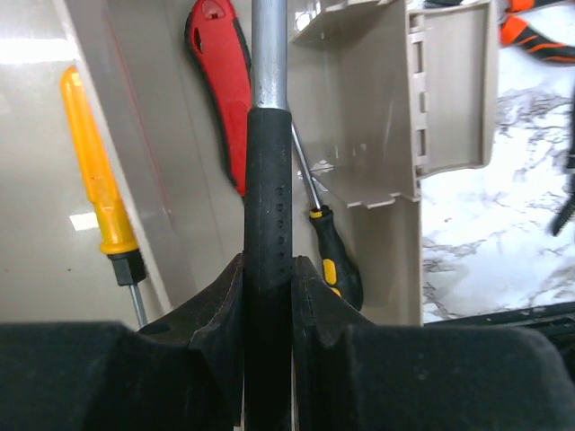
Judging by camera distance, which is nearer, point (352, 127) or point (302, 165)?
point (352, 127)

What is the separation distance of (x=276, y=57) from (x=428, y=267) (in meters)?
0.283

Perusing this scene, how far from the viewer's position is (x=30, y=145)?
0.140 m

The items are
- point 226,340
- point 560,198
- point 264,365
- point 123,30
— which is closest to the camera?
point 226,340

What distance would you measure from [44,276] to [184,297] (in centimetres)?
6.7

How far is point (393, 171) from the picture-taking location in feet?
0.671

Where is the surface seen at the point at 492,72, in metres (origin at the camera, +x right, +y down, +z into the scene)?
(0.111, -0.081, 0.190)

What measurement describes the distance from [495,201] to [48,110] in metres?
0.354

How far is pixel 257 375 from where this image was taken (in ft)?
0.337

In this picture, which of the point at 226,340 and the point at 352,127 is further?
the point at 352,127

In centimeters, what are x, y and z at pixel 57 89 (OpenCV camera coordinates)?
(-9.0, -5.1, 13.5)

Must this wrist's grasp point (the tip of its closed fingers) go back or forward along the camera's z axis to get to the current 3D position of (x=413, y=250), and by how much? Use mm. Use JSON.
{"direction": "forward", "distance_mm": 61}

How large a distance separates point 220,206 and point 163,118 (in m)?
0.079

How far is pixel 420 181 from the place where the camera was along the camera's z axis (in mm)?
201

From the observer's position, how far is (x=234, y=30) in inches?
9.13

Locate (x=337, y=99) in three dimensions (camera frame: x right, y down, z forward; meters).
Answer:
(0.036, -0.090, 0.263)

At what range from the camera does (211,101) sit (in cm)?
26.2

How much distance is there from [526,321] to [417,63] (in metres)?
0.329

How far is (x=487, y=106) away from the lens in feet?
0.644

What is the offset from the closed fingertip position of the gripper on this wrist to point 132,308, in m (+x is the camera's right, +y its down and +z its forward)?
(-0.069, 0.024, 0.019)

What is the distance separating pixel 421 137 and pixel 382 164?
0.031m

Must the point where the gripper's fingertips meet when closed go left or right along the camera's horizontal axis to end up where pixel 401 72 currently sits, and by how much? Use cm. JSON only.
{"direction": "right", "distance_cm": 6.2}

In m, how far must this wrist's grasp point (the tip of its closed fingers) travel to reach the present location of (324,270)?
0.158

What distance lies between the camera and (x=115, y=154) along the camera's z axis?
11.2cm

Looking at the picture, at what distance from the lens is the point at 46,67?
0.133 metres

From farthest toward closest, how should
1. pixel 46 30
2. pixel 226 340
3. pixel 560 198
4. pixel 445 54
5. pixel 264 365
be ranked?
pixel 560 198 > pixel 445 54 > pixel 46 30 > pixel 264 365 > pixel 226 340

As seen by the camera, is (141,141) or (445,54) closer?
(141,141)
